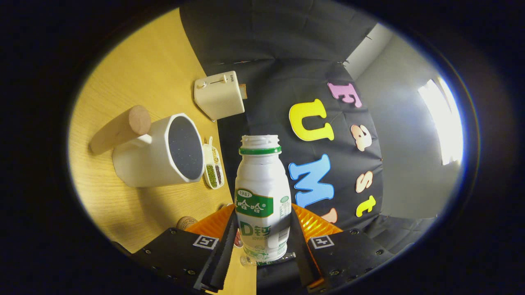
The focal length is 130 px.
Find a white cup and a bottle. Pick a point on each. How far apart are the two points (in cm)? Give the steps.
White cup: pixel (159, 159), depth: about 10.6 cm
Bottle: pixel (263, 202), depth: about 10.1 cm
Offset in the image plane: about 11.4 cm
Depth offset = 10.6 - 10.1 = 0.5 cm
Total distance = sqrt(offset in the image plane^2 + depth offset^2) = sqrt(11.4^2 + 0.5^2) = 11.4 cm
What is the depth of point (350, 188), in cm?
82.1
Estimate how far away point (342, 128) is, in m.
0.896
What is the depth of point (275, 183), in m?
0.106
